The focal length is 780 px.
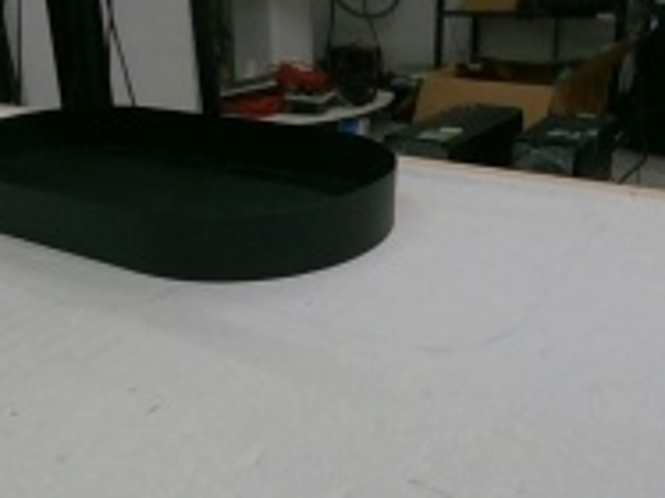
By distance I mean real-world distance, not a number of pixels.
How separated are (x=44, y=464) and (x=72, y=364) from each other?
54 millimetres

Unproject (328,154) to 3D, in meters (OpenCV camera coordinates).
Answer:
(-0.003, -0.053, 0.439)

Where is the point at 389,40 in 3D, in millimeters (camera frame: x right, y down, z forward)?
(249, -955, 3642)

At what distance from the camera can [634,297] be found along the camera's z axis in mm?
301

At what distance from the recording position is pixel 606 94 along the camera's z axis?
9.133 ft

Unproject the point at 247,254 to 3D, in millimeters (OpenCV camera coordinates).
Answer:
(-36, 2, 321)

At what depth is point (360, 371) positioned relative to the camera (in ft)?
0.838

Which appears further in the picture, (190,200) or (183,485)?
(190,200)

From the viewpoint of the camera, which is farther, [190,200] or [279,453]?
[190,200]

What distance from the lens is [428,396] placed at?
242 mm

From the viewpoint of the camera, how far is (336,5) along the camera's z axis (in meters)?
3.685

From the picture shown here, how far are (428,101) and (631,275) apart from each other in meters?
2.549

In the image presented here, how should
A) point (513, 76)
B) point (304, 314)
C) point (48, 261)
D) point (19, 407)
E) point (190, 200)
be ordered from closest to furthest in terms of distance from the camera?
point (19, 407) < point (304, 314) < point (48, 261) < point (190, 200) < point (513, 76)

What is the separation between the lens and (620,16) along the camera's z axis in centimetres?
290.3

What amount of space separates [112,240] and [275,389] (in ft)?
0.428

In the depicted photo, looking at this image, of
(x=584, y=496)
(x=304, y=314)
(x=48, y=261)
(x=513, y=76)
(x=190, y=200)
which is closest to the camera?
(x=584, y=496)

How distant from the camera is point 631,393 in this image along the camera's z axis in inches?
9.52

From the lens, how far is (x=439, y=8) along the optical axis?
3.435m

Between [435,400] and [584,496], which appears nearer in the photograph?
[584,496]

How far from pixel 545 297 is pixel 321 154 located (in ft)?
0.589

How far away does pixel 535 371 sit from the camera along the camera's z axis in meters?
0.254

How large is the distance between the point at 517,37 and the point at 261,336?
320.5cm

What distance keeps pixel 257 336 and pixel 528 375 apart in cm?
9.3
